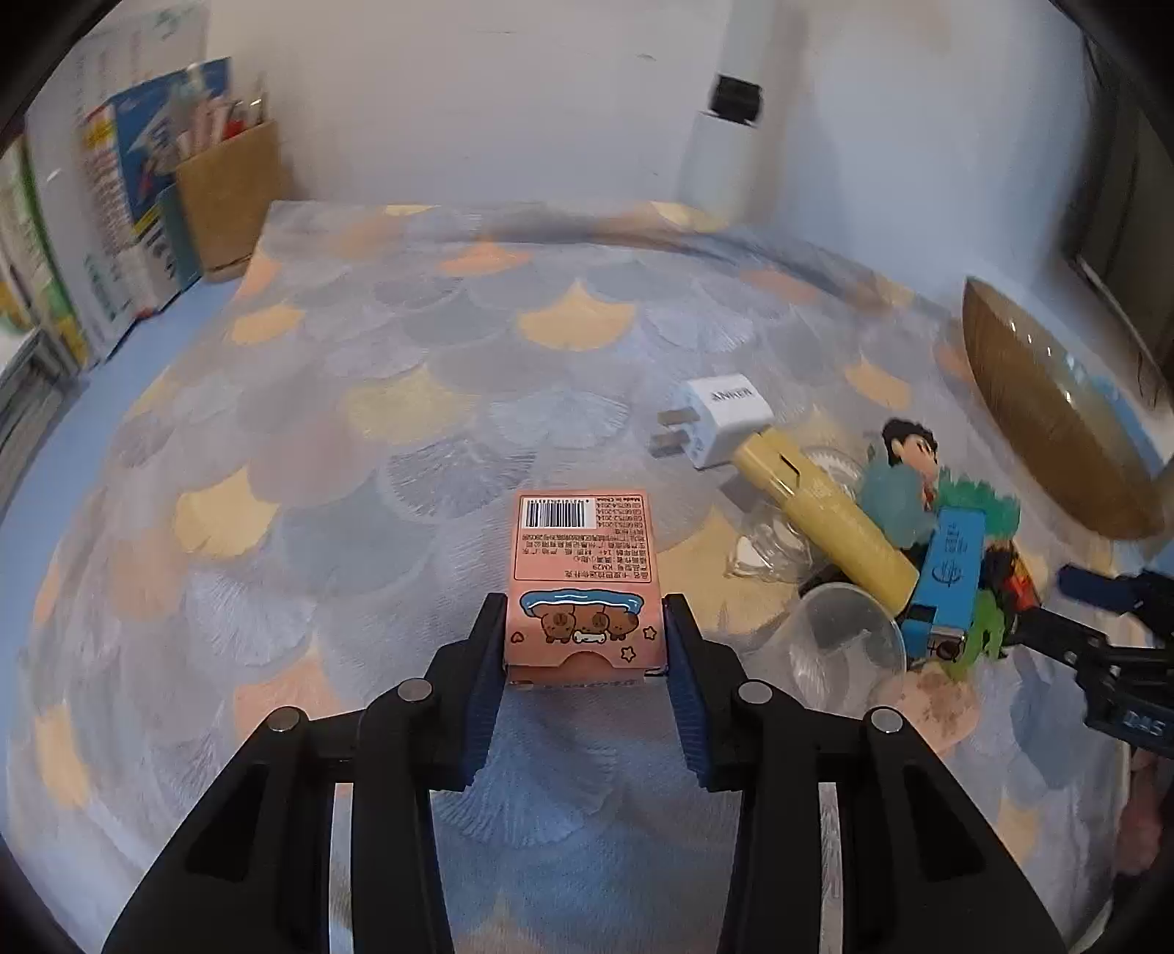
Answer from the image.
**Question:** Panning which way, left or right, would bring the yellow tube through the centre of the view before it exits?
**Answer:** Right.

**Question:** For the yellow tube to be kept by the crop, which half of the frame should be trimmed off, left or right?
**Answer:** Left.

